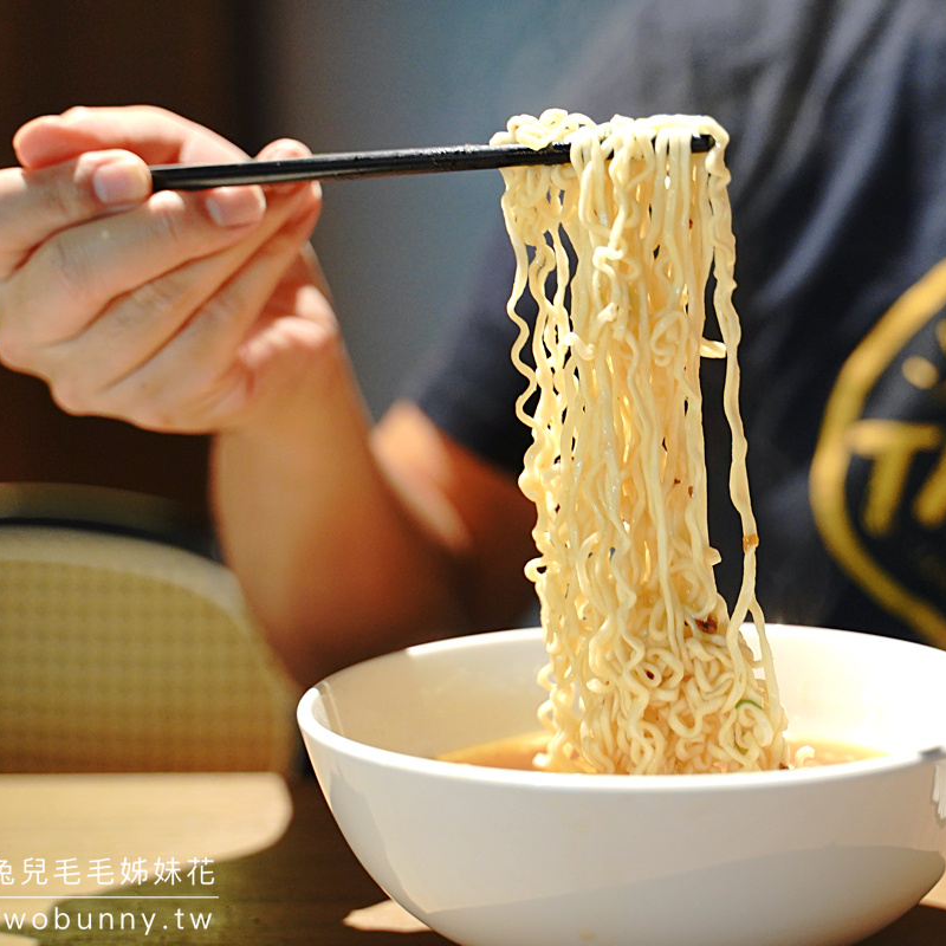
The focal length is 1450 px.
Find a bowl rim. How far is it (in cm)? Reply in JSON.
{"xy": [642, 782], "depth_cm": 31.9}
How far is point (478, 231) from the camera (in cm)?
63.1
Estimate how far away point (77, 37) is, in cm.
62.9
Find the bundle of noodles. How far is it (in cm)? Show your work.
Pixel: (635, 449)
Endpoints: (607, 127), (663, 768)
Size in pixels = √((663 - 607)² + (768 - 127)²) = 643 px
Actual size ≈ 17.9 cm
Distance = focal length × actual size / size in pixels = 1450 × 17.9 / 643 = 40.4 cm
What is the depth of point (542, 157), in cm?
39.3
